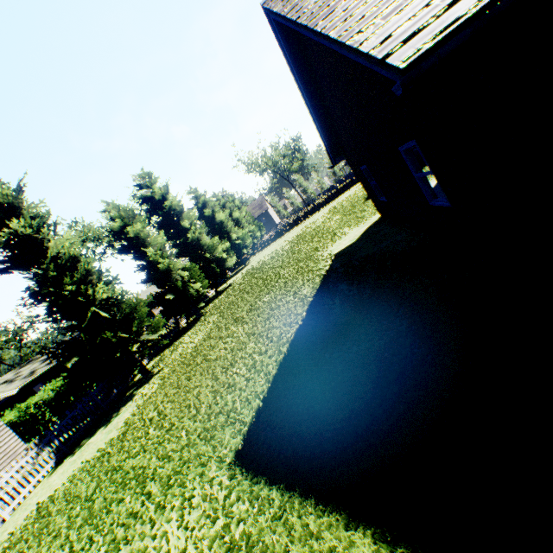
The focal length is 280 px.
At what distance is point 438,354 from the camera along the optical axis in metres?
3.80

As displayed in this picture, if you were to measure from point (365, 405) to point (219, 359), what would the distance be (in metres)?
6.60

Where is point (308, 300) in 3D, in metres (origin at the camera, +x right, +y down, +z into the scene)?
(1.05, 0.77, 8.99)

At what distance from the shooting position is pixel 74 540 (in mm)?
5398

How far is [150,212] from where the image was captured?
87.6 feet

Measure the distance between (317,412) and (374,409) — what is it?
3.14ft

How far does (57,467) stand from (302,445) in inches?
477

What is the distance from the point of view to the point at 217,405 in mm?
6516

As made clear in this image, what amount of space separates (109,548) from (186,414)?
2844 mm

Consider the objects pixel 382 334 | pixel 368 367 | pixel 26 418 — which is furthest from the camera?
pixel 26 418

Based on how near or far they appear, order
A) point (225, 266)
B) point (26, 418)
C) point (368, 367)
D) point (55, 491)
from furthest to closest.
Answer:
point (225, 266)
point (26, 418)
point (55, 491)
point (368, 367)

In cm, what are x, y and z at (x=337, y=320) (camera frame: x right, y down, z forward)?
(142, 102, 646)

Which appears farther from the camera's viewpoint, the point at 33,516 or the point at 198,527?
the point at 33,516

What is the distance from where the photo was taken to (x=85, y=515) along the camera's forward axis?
590 cm

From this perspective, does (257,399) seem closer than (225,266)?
Yes

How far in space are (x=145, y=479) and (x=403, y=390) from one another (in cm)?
553

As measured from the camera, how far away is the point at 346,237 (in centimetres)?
1380

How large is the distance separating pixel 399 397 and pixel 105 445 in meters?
10.1

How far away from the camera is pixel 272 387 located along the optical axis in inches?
229

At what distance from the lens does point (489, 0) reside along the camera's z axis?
3033 millimetres

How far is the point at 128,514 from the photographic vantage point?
5012mm

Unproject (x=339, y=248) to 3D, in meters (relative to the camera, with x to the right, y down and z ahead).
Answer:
(2.90, -1.30, 12.78)

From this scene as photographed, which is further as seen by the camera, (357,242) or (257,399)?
(357,242)
